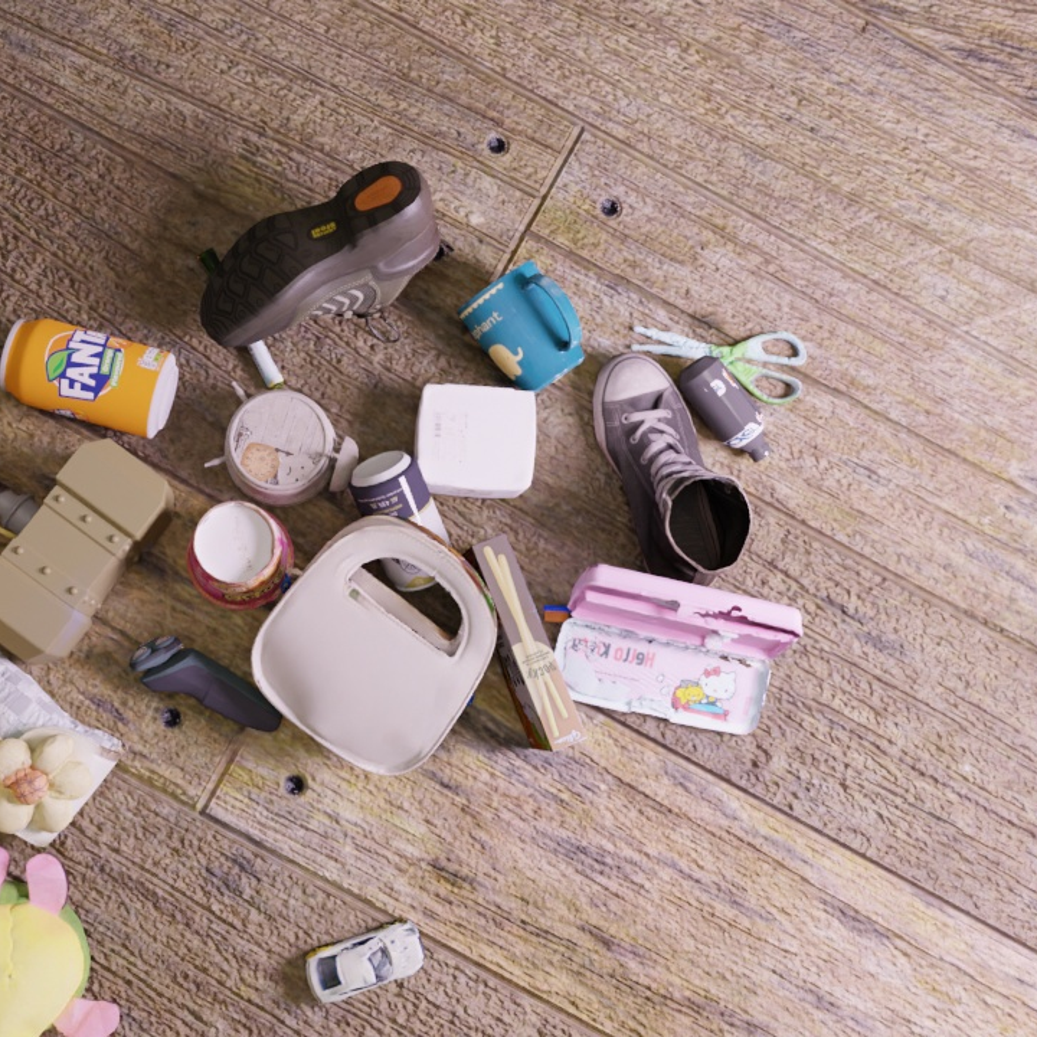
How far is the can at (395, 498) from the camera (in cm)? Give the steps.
Edges: (375, 454), (430, 586)
True span across the line of sight ≈ 12.7 cm
Span in the image = √((430 − 375)² + (586 − 454)²) = 143 px
Focal length ≈ 1320 px
Distance = focal length × true span ÷ span in the image = 1320 × 12.7 ÷ 143 = 117.2 cm
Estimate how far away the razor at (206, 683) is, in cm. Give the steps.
Edges: (138, 647), (276, 730)
True span across the line of sight ≈ 14.1 cm
Span in the image = √((276 − 138)² + (730 − 647)²) = 161 px
Distance = focal length × true span ÷ span in the image = 1320 × 14.1 ÷ 161 = 115.6 cm
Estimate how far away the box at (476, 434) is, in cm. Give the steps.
Edges: (415, 441), (536, 441)
True span across the line of sight ≈ 11.1 cm
Span in the image = 536 − 415 = 121 px
Distance = focal length × true span ÷ span in the image = 1320 × 11.1 ÷ 121 = 121.1 cm
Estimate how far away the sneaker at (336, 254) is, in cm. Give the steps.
Edges: (201, 324), (432, 209)
True span across the line of sight ≈ 23.5 cm
Span in the image = √((432 − 201)² + (324 − 209)²) = 258 px
Distance = focal length × true span ÷ span in the image = 1320 × 23.5 ÷ 258 = 120.2 cm
